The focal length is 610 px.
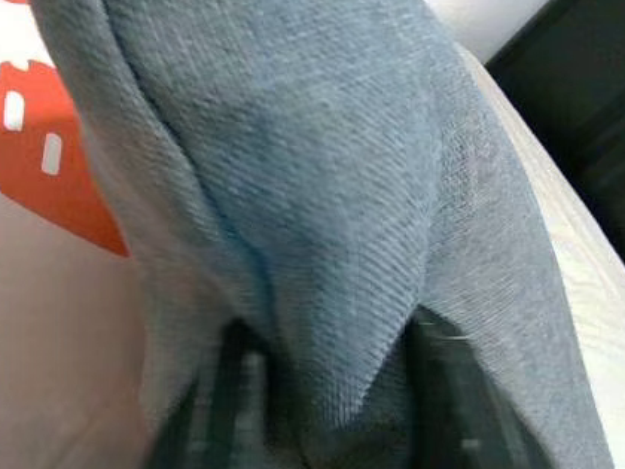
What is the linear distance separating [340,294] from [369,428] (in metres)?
0.021

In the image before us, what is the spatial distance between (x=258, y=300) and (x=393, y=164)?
2.6 centimetres

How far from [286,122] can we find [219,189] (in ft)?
0.038

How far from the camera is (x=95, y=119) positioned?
0.075 meters

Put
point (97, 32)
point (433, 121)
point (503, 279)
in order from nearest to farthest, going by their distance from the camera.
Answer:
point (97, 32), point (433, 121), point (503, 279)

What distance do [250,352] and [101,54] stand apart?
0.042 meters

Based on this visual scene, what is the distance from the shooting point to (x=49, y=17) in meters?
0.071

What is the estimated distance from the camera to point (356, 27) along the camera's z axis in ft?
0.271

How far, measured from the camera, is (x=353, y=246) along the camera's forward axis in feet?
0.260

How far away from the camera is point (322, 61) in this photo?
79 millimetres

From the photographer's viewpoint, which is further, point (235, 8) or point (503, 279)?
point (503, 279)

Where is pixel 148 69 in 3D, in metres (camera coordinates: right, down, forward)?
(-0.019, -0.020, 0.072)

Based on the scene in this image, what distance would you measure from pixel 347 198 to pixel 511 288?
0.193ft

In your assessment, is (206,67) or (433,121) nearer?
(206,67)

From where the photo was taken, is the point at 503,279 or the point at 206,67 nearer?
the point at 206,67

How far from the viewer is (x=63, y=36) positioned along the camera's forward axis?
0.235 feet

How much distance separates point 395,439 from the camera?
0.278ft

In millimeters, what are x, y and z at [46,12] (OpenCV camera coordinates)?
(-31, -26, 71)

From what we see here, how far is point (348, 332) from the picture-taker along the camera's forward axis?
3.22 inches

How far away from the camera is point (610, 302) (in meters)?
0.857

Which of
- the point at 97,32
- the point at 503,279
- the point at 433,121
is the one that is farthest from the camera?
the point at 503,279

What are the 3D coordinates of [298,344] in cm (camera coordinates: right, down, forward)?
(-0.2, 1.5, 8.2)
